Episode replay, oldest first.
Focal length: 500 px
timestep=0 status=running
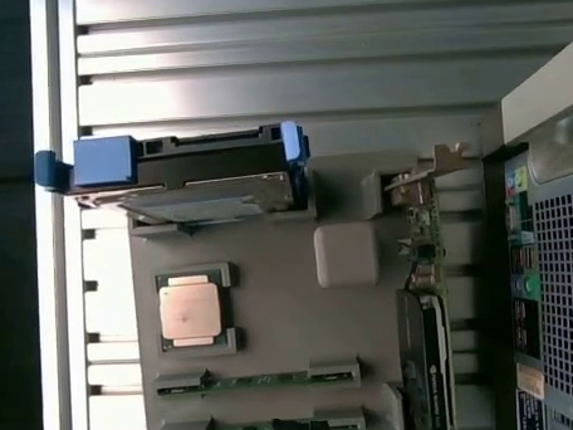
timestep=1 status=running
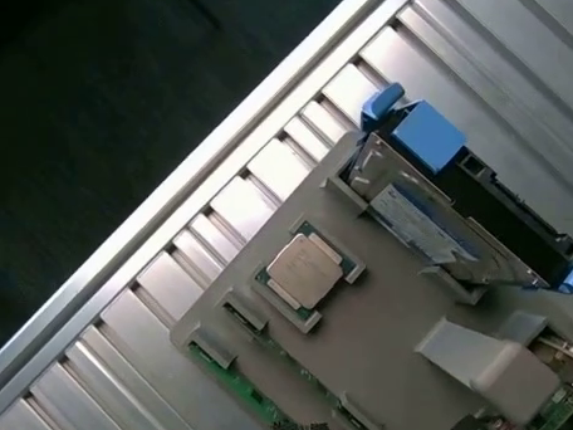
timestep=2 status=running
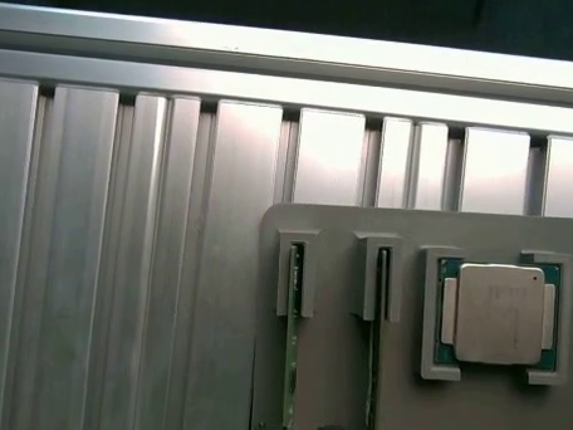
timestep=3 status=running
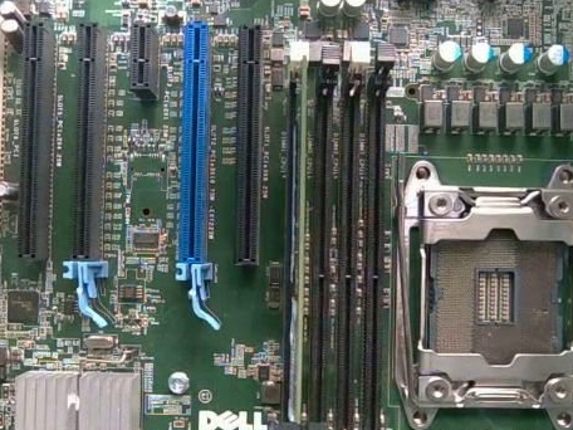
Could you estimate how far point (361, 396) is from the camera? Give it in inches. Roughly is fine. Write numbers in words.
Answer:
seven inches
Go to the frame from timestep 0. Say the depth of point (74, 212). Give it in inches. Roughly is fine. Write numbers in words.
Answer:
fifteen inches
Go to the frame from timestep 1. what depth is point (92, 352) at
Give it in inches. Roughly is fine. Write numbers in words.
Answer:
fourteen inches
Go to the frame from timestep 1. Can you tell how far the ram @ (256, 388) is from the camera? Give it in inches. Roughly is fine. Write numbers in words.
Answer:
fourteen inches
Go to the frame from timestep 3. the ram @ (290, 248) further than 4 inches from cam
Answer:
yes
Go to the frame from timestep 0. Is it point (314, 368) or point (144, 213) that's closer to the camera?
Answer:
point (144, 213)
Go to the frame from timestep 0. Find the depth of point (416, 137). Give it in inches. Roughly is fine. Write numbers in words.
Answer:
fifteen inches
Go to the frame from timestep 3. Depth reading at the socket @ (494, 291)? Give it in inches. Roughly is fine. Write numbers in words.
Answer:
seven inches
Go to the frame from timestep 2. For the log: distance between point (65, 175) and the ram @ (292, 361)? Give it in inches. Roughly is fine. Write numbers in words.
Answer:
five inches
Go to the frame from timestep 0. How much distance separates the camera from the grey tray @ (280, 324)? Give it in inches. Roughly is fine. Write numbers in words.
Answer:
fourteen inches
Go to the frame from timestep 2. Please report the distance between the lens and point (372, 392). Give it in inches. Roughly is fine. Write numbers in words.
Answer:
eight inches
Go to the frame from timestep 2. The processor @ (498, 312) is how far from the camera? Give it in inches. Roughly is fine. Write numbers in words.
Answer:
eight inches
